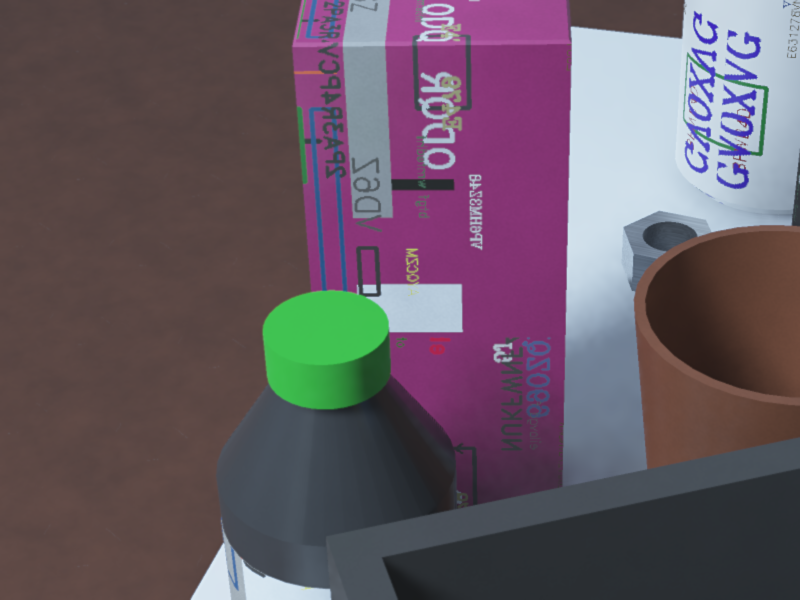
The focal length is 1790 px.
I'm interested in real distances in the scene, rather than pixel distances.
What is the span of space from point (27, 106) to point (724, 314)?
195.4cm

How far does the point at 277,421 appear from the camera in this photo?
428mm

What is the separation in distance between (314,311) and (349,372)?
0.02 metres

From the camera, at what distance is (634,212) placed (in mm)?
719

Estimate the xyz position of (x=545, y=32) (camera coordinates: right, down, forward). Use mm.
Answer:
(36, -66, 440)

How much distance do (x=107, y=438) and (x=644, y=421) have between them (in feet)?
4.44

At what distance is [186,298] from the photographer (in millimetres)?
1980

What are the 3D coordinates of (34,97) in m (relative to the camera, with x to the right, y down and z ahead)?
(-0.486, -0.269, 2.375)

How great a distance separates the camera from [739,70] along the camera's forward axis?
678mm

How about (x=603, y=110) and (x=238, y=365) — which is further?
(x=238, y=365)

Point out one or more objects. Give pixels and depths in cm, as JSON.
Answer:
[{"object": "box", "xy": [449, 210], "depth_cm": 46.5}]

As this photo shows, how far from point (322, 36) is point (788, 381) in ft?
0.58

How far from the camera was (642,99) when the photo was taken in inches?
31.30

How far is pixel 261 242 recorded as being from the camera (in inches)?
81.40

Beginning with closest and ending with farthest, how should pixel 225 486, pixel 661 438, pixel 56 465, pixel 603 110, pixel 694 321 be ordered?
pixel 225 486 < pixel 661 438 < pixel 694 321 < pixel 603 110 < pixel 56 465

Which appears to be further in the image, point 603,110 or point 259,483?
point 603,110

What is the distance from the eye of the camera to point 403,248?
1.551ft

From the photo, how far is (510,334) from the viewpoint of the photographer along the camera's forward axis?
0.49m
